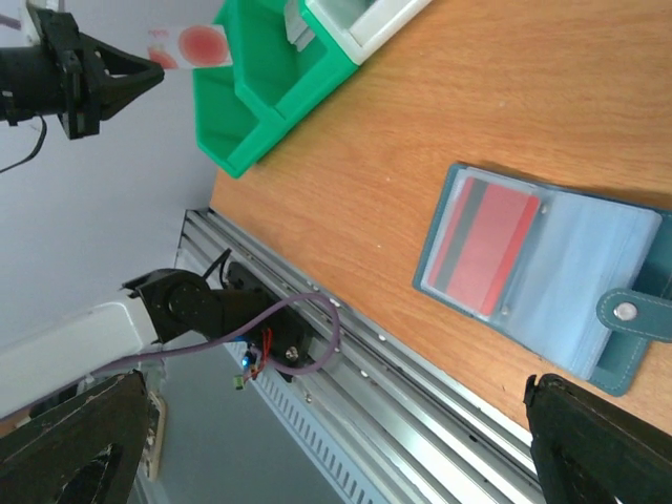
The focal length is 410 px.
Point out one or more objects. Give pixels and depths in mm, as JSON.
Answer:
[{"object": "holder", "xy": [588, 289], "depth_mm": 222}]

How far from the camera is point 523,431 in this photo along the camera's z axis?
26.8 cm

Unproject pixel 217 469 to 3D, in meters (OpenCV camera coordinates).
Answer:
(-0.161, 0.308, 0.571)

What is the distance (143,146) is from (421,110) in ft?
1.592

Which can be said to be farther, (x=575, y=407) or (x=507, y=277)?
(x=507, y=277)

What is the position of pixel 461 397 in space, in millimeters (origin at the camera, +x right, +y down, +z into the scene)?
(96, 111, 306)

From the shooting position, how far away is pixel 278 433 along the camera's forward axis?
18.47 inches

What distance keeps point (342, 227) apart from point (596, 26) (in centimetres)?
25.2

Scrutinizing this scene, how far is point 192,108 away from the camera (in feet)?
2.205

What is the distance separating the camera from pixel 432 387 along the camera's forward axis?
330mm

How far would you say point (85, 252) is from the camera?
2.186 ft

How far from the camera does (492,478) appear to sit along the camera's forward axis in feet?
0.922

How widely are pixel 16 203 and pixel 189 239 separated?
249mm

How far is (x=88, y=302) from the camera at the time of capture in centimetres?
70.4

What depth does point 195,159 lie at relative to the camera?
2.327ft

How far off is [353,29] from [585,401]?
35.4cm

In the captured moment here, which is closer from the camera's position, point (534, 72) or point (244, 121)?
point (534, 72)

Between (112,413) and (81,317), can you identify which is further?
(81,317)
